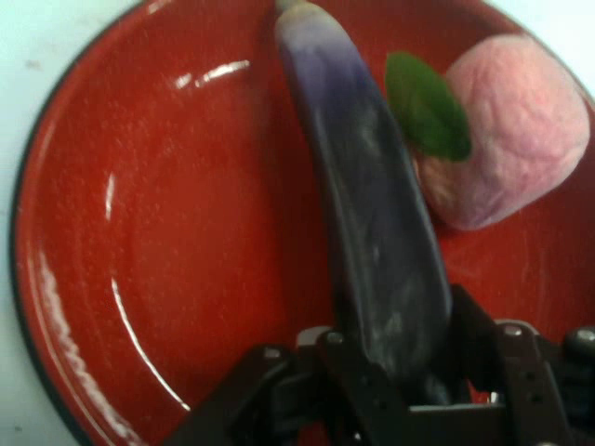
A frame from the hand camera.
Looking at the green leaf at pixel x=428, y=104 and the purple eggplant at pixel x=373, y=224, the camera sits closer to the purple eggplant.
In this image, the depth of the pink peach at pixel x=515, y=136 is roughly 20.0 centimeters.
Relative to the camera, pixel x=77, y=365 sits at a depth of 18.9 centimeters.
